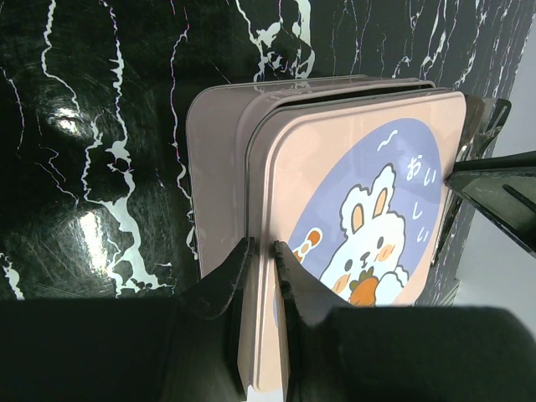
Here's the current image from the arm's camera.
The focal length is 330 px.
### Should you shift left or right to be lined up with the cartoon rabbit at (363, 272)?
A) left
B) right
B) right

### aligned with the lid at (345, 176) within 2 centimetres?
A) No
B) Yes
A) No

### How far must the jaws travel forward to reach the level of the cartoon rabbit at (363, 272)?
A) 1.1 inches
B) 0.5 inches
A) 1.1 inches

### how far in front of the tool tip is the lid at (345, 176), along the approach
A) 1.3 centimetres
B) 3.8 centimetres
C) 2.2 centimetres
B) 3.8 centimetres

